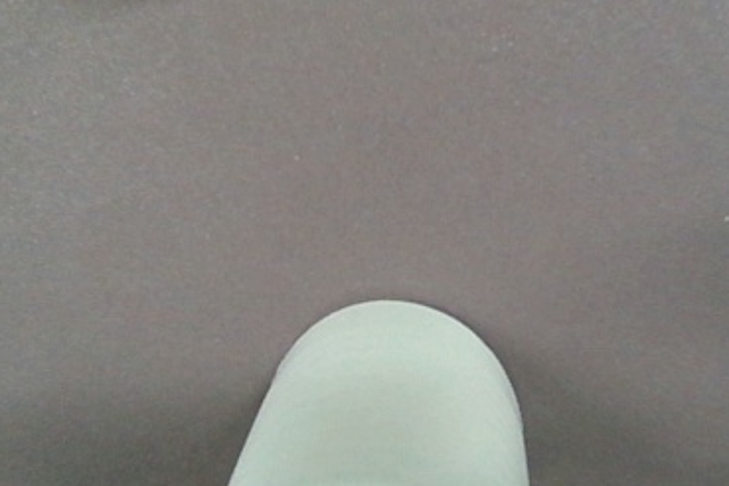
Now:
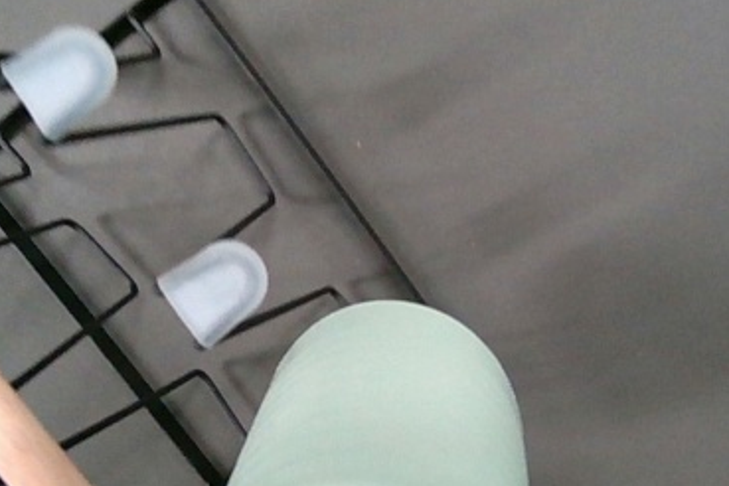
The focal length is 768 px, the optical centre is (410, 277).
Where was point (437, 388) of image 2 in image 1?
moved
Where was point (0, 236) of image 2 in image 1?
out of view
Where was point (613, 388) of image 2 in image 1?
out of view
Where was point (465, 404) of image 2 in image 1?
moved
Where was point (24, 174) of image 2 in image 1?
out of view
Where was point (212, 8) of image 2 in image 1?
out of view
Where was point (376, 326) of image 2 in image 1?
moved
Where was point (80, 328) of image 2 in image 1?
out of view
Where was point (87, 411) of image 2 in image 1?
out of view
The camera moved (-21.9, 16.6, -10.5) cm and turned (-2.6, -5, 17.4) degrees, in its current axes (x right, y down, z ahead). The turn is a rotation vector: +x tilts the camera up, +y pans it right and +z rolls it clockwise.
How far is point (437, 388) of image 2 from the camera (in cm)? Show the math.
Match in image 1: it moved, so can't triangulate
Depth by eye ≈ 15.6 cm
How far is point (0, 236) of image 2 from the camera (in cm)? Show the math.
Match in image 1: out of view, so can't triangulate
Depth by eye ≈ 34.6 cm
